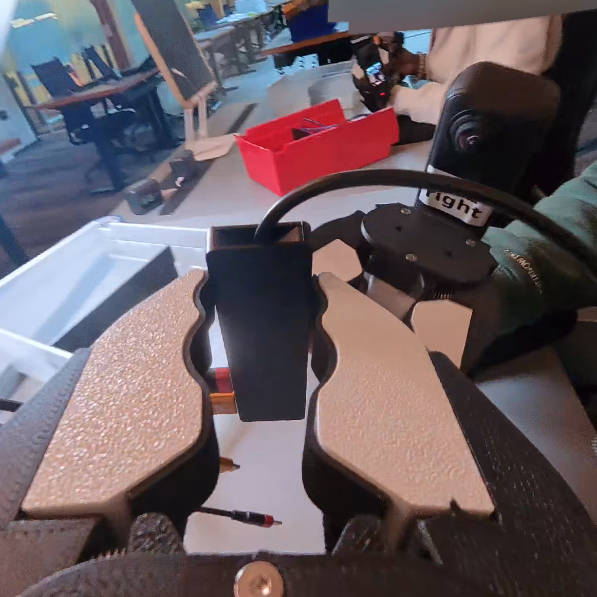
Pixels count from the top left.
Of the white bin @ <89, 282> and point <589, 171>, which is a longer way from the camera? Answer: the white bin @ <89, 282>
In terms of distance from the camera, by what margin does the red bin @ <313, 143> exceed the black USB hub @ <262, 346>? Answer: 670 millimeters
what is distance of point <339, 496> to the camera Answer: 72 millimeters
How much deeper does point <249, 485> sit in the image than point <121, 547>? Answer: 261 millimeters
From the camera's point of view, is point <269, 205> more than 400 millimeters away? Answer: yes
